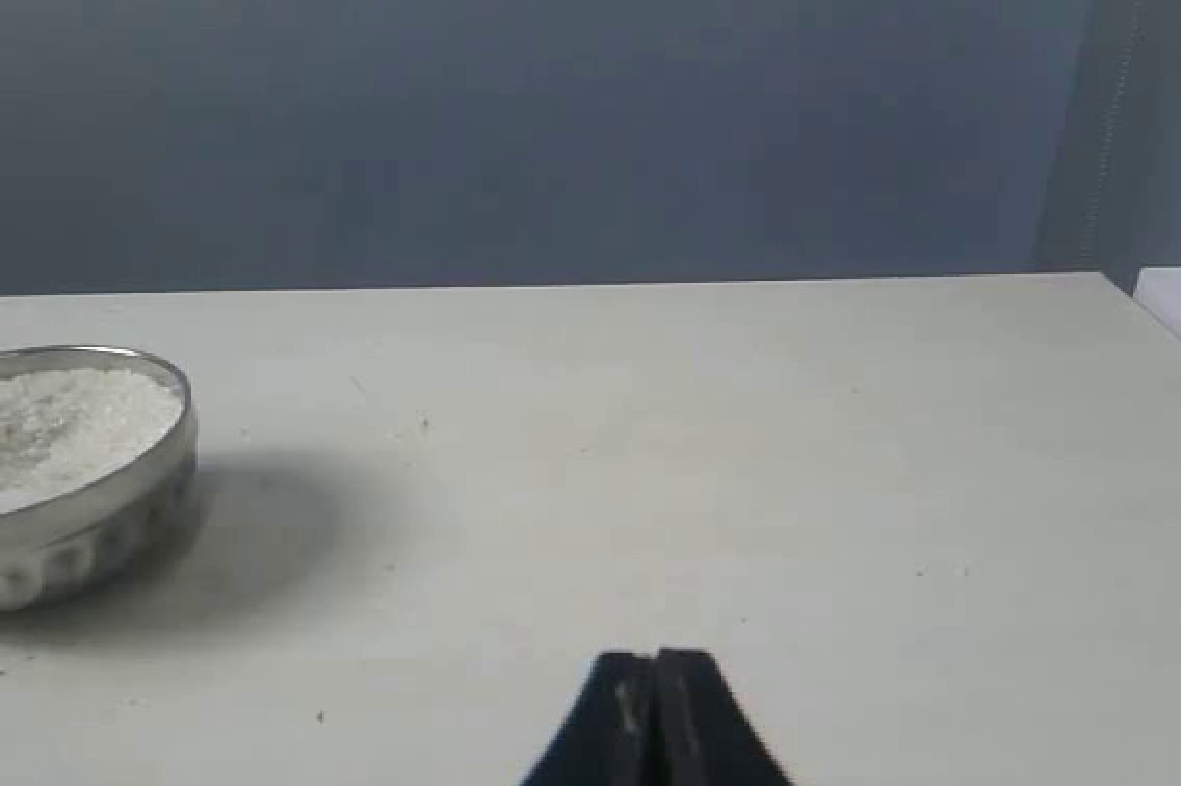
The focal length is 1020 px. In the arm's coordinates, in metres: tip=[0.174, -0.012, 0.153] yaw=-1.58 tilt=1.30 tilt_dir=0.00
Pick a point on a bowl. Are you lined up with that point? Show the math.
Bowl: at (67, 543)
Where the gripper would land, going straight down: below the picture
Gap right in the picture ≈ -0.211 m
Gap up in the picture ≈ 0.200 m
Picture right, in the arm's axes = (cos(yaw), sin(yaw)) = (cos(-1.58), sin(-1.58)) = (-0.009, -1.000)
Picture up, in the arm's axes = (-sin(yaw), cos(yaw)) = (1.000, -0.009)
Move = gap right × picture right + gap up × picture up = -0.211 × (-0.009, -1.000) + 0.200 × (1.000, -0.009) = (0.202, 0.209) m
Target = tip + move = (0.174, -0.012) + (0.202, 0.209) = (0.376, 0.197) m
Distance to move = √(0.202² + 0.209²) = 0.291 m
Lined up (within 0.02 m)? 0.291 ≥ 0.02, so no
